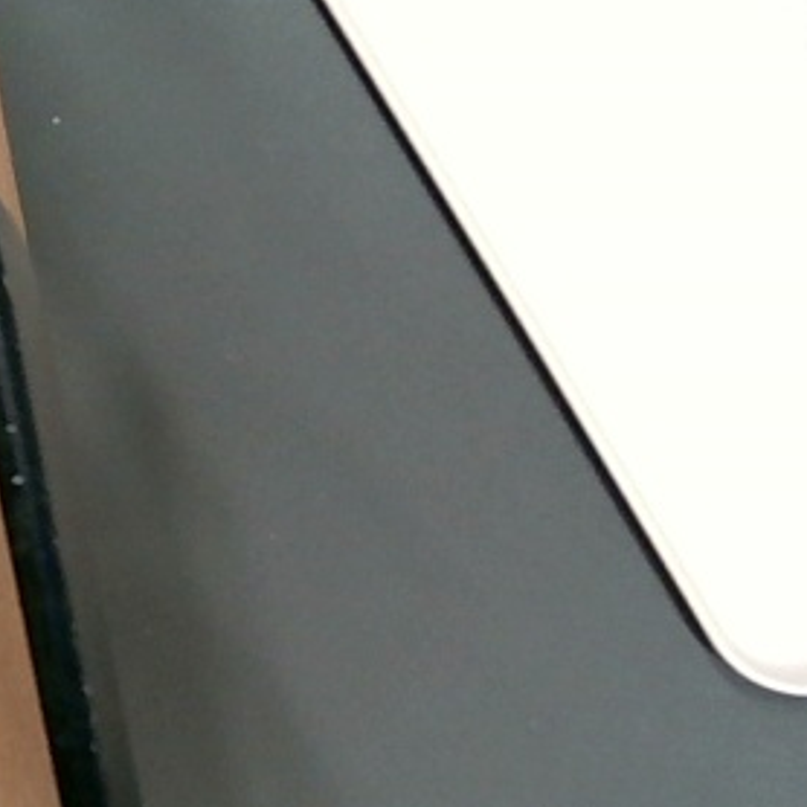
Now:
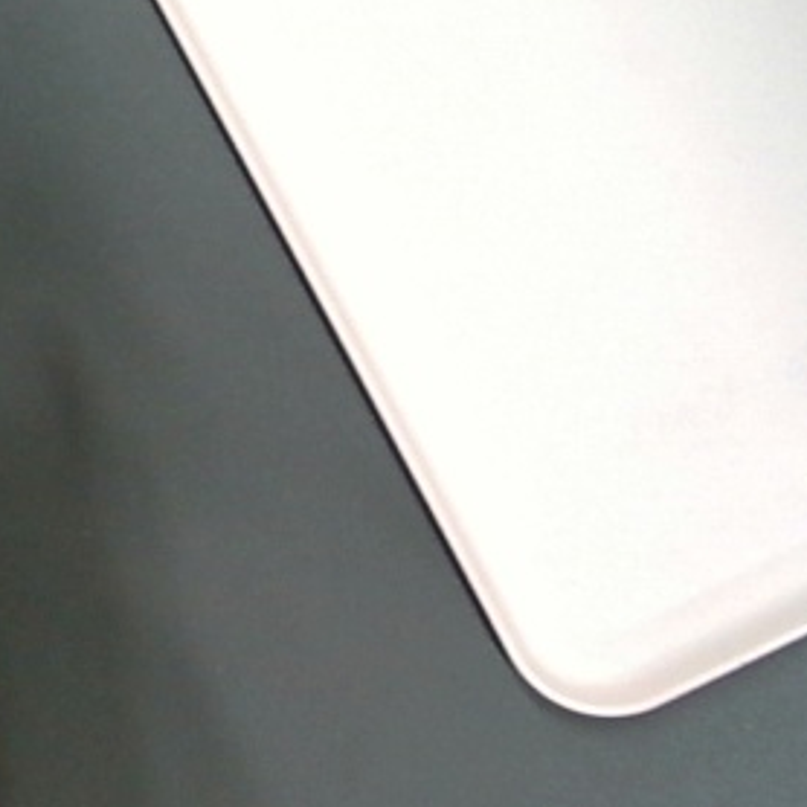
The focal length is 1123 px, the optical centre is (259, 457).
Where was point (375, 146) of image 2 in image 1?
[552, 141]
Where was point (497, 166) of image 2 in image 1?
[677, 156]
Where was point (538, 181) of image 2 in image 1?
[719, 169]
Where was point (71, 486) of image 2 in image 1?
[255, 490]
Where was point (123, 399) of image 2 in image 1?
[305, 402]
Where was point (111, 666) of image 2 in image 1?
[304, 665]
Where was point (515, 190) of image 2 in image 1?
[696, 179]
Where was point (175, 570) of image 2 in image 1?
[365, 569]
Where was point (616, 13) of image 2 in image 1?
out of view
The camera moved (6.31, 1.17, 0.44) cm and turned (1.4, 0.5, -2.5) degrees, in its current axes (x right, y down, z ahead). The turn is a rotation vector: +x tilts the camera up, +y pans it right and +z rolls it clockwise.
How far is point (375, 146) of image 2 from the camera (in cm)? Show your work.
Match in image 1: (552, 141)
Lens distortion: small
Corrected for the turn = (552, 141) rotated by (-1.4, -0.5, 2.5) degrees = (553, 184)
Parallax in x = 553 - 375 = 178 px
Pixels from centre = 553 - 259 = 294 px
Depth = (focal length * move right - pixels from centre * move ahead) / parallax = (1123 * 6.31 - 294 * 0.44) / 178 = (7086.13 - 129.36) / 178 = 6956.77 / 178 = 39.1 cm
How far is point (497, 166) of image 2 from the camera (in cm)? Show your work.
Match in image 1: (677, 156)
Lens distortion: small
Corrected for the turn = (677, 156) rotated by (-1.4, -0.5, 2.5) degrees = (675, 204)
Parallax in x = 675 - 497 = 178 px
Pixels from centre = 675 - 259 = 416 px
Depth = (focal length * move right - pixels from centre * move ahead) / parallax = (1123 * 6.31 - 416 * 0.44) / 178 = (7086.13 - 183.04) / 178 = 6903.09 / 178 = 38.8 cm
